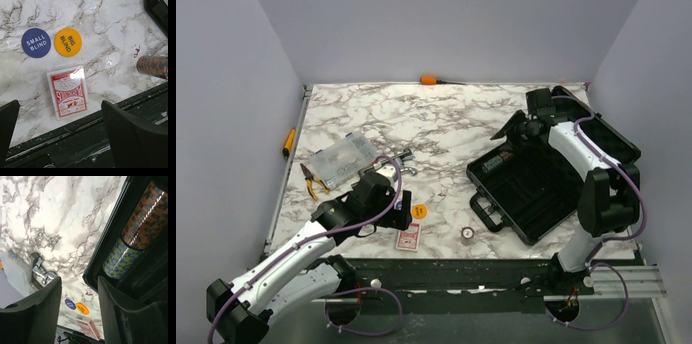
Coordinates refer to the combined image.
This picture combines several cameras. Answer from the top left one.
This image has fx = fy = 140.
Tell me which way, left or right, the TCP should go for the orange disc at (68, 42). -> Hmm, right.
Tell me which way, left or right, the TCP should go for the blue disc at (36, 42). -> Hmm, left.
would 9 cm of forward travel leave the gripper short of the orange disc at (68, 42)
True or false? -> True
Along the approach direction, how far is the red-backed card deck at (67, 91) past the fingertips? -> Something like 6.5 cm.
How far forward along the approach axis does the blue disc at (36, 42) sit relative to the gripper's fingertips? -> 11.8 cm in the pointing direction.
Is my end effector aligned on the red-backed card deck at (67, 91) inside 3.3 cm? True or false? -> False
